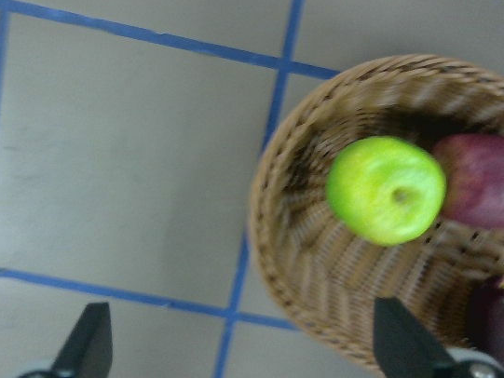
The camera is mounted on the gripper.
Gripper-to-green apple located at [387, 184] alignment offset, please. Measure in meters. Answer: Move the gripper 0.113 meters to the right and 0.021 meters up.
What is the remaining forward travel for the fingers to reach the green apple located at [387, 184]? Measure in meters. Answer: About 0.145 meters.
